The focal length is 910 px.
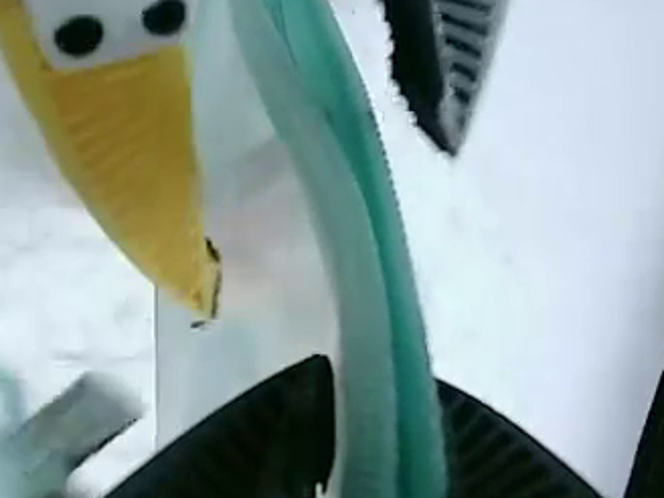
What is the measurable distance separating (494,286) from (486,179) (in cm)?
5.8

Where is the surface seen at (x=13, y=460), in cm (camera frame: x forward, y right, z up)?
(32.8, -11.0, -7.3)

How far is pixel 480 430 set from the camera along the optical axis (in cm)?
12.1

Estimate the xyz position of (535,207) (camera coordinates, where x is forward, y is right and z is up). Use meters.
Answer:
(0.472, 0.107, 0.022)

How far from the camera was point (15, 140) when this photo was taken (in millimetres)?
309

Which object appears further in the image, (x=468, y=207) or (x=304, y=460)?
(x=468, y=207)

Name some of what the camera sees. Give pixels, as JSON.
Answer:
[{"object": "pouch", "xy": [347, 171]}]

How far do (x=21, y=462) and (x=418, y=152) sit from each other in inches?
8.15

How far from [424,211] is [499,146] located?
56 millimetres

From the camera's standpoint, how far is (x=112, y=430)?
341mm

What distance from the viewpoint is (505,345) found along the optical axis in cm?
47.8

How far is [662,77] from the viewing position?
1.690 feet

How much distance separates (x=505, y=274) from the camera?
0.467 m

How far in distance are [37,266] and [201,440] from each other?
0.714ft

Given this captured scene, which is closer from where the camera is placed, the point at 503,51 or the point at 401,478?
the point at 401,478

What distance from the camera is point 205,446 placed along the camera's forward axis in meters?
0.120

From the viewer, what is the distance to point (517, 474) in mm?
111

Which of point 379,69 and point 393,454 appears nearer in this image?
point 393,454
